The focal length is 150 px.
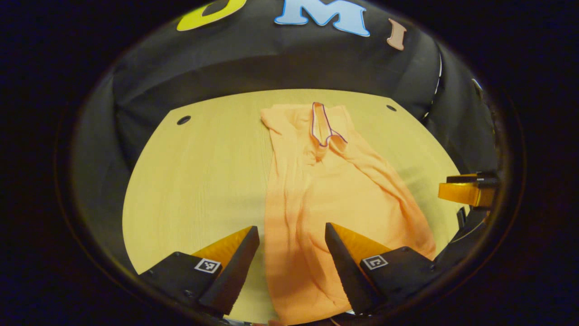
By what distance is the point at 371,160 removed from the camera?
291 millimetres

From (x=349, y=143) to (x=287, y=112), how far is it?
0.20 metres

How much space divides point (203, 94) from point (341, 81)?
632 millimetres

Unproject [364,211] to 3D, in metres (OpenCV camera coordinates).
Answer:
(0.132, 0.091, 0.219)

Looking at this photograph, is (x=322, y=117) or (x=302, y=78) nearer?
(x=322, y=117)

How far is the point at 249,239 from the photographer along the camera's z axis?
0.369 ft

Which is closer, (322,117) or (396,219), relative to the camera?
(396,219)

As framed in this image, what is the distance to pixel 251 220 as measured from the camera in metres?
0.21

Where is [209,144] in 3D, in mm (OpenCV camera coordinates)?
(-204, -61, 325)

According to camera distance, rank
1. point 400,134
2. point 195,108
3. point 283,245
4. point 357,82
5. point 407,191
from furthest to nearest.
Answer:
point 357,82 > point 195,108 > point 400,134 > point 407,191 > point 283,245

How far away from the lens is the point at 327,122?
316mm

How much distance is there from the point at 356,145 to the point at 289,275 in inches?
13.24

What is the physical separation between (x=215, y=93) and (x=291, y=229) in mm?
637

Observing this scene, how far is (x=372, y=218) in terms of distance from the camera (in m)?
0.21

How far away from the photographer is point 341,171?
0.28 meters

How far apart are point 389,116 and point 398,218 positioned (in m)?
0.49

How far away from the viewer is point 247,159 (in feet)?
0.97

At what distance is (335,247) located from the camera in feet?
0.34

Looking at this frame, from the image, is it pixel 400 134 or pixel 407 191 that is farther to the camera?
pixel 400 134

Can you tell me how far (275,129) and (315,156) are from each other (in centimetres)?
13.2

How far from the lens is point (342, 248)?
9.1 centimetres

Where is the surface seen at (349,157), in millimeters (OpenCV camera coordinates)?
(132, -20, 296)

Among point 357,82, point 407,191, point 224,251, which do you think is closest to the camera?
point 224,251
